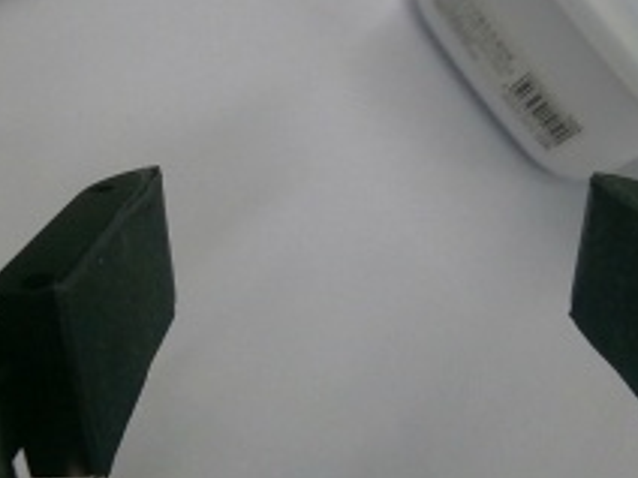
> What's farther from the viewpoint: the spot at pixel [308, 371] or the spot at pixel [142, 232]?
A: the spot at pixel [142, 232]
B: the spot at pixel [308, 371]
B
> which is nearer, the spot at pixel [486, 154] or the spot at pixel [148, 106]
A: the spot at pixel [148, 106]
B: the spot at pixel [486, 154]
A
> Let me know the depth of the spot at pixel [194, 235].
A: 11.6 cm
B: 4.7 cm
C: 7.4 cm
D: 18.2 cm
D
> Checking: how far is the spot at pixel [233, 266] from my camera right now?
A: 10.2 cm
B: 18.3 cm
B
> What is the distance between the spot at pixel [486, 154] and the spot at pixel [308, 371], measured point to point?
A: 2.1 cm
B: 10.3 cm
C: 3.6 cm
D: 6.1 cm
B
> Tell me how far into the scene the spot at pixel [302, 139] sits, measured from the camera.
A: 9.7 cm
B: 20.5 cm
C: 92.4 cm
D: 43.5 cm
B
